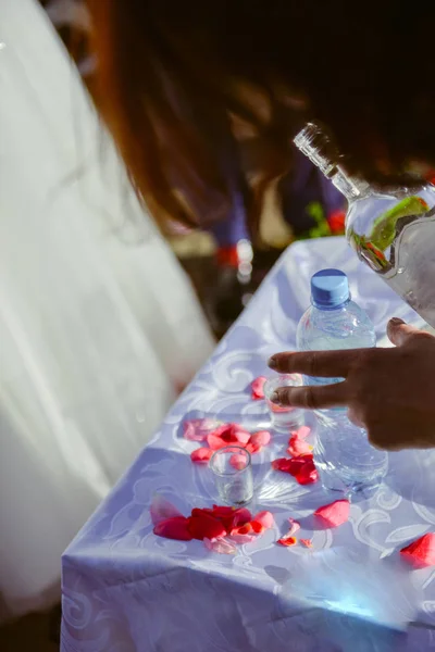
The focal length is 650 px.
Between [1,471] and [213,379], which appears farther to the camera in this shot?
[1,471]

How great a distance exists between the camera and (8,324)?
4.48 ft

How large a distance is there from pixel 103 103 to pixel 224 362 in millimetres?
744

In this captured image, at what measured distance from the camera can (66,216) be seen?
1.51 meters

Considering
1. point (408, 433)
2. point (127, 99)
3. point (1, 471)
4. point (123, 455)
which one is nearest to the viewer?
point (127, 99)

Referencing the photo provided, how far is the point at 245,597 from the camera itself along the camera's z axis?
0.72 m

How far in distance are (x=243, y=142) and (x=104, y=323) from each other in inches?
48.3

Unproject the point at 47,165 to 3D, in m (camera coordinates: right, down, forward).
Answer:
(-0.38, -0.36, 1.44)

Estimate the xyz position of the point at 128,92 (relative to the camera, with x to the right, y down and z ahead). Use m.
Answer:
(-0.06, -0.15, 0.42)

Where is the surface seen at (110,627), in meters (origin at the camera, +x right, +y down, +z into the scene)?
(-0.13, 0.37, 0.79)

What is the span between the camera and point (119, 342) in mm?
1663

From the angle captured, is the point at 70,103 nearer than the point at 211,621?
No

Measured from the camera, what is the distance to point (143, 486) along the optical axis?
0.89 metres

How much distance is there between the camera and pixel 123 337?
5.49 feet

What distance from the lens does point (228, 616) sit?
29.0 inches

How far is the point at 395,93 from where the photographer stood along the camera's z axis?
376 mm

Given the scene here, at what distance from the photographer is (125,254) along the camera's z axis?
1.76 meters

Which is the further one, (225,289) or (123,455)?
(225,289)

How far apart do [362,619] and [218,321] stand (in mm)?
1786

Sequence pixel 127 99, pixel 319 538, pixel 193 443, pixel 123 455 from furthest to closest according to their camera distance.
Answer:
pixel 123 455 > pixel 193 443 > pixel 319 538 > pixel 127 99

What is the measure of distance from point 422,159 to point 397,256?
355 mm

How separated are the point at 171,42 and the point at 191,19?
18 mm

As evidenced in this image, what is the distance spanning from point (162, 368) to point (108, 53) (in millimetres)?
1434
